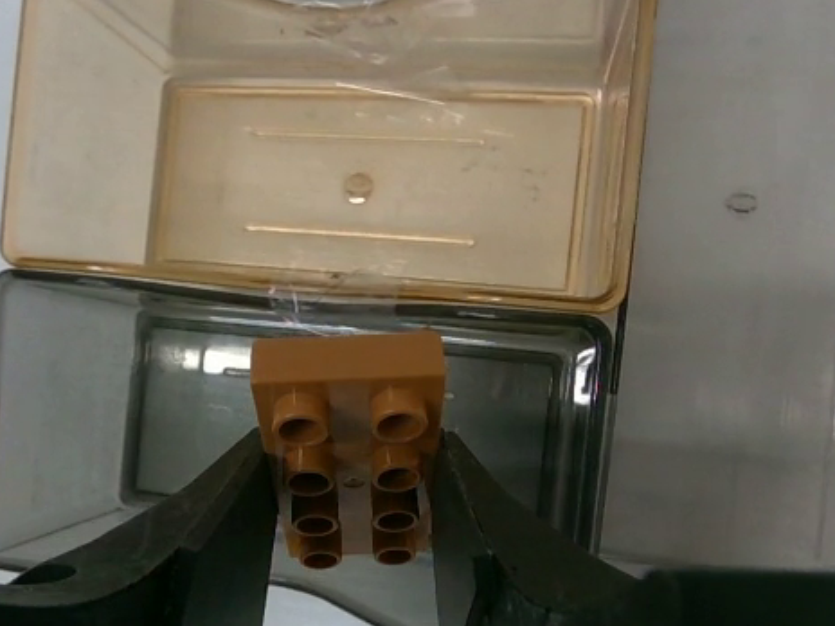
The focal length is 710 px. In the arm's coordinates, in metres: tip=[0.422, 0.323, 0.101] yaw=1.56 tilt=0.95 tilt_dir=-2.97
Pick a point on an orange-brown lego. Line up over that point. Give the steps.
Orange-brown lego: at (348, 403)
Spot straight below the gripper: (353, 448)
Gap right in the picture ≈ 0.008 m
Gap up in the picture ≈ 0.009 m
Picture right, in the arm's axes = (cos(yaw), sin(yaw)) = (cos(1.56), sin(1.56)) = (0.011, 1.000)
Picture up, in the arm's axes = (-sin(yaw), cos(yaw)) = (-1.000, 0.011)
Move = gap right · picture right + gap up · picture up = 0.008 · (0.011, 1.000) + 0.009 · (-1.000, 0.011) = (-0.009, 0.008) m
Goal = tip + move = (0.422, 0.323) + (-0.009, 0.008) = (0.413, 0.331) m
Length of the move = √((-0.009)² + 0.008²) = 0.012 m
Lined up before the move (within 0.02 m)? 0.012 < 0.02, so yes
